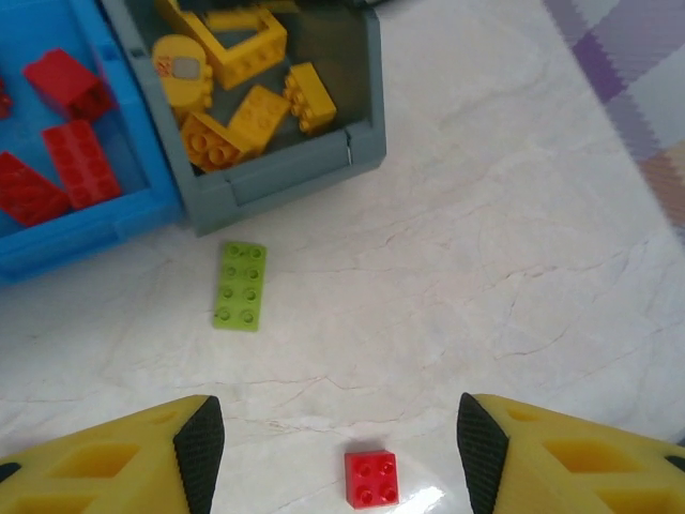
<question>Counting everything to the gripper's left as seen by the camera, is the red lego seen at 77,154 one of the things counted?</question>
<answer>Yes</answer>
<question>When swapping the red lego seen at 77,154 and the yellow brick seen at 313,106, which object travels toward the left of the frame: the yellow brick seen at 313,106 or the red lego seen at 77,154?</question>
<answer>The yellow brick</answer>
